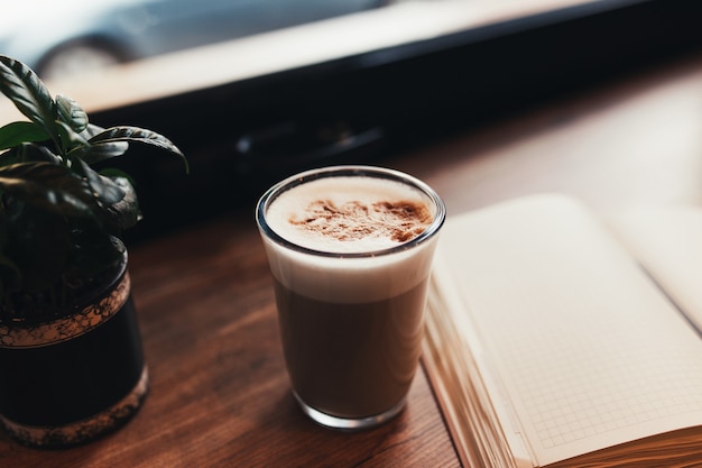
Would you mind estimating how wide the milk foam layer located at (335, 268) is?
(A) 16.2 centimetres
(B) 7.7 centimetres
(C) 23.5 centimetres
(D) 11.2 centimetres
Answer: B
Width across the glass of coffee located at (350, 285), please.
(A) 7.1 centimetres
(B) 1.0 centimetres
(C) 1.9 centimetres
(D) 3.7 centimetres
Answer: A
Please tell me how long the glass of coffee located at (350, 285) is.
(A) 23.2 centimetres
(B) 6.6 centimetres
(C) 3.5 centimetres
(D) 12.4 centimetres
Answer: D
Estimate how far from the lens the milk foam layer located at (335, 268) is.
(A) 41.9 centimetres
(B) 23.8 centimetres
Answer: A
